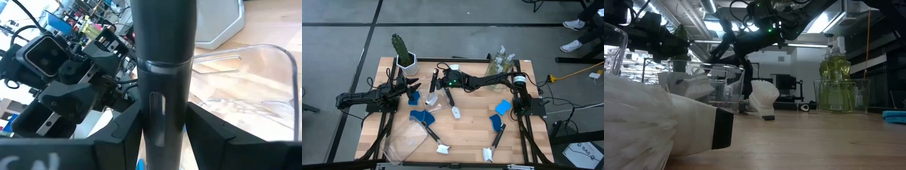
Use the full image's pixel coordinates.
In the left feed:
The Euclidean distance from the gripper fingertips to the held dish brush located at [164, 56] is 2 in.
